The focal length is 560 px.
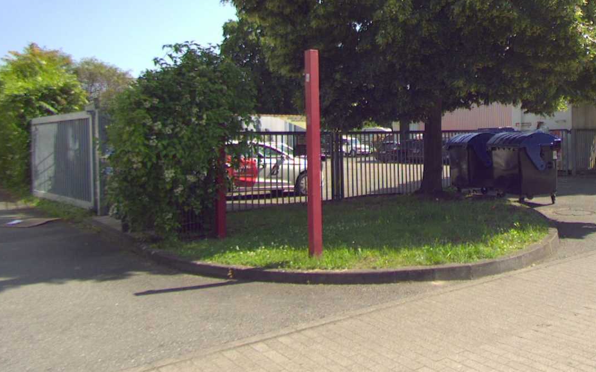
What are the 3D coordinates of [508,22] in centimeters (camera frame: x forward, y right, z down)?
(686, 276, -205)

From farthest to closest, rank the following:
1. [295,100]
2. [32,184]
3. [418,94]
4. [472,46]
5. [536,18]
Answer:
[32,184], [295,100], [418,94], [472,46], [536,18]

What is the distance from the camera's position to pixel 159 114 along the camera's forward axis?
6.70 metres

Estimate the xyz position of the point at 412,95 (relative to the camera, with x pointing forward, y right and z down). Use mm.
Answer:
(8433, 1777, -1342)

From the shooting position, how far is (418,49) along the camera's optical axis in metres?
7.60

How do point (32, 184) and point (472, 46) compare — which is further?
point (32, 184)

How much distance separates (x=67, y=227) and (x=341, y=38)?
5.48 m

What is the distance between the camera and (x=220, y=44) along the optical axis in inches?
283

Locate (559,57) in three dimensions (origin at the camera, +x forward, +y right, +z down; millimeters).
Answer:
(6858, 3457, -1617)

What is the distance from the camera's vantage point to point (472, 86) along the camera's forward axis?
6994mm

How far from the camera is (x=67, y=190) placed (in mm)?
10893

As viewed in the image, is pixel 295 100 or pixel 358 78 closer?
pixel 358 78

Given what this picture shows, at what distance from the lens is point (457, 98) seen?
10927mm

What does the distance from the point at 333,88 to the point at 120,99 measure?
11.3 feet

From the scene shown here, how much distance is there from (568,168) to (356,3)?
13.1 metres

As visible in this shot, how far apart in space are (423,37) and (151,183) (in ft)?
13.6

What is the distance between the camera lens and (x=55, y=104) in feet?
43.2

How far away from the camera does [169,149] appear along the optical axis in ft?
21.6

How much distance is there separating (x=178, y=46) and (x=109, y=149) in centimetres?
144

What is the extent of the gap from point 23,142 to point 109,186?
284 inches

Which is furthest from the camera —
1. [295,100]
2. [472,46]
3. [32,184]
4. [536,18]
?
[32,184]

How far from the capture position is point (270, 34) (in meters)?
8.47

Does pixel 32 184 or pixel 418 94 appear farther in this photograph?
pixel 32 184
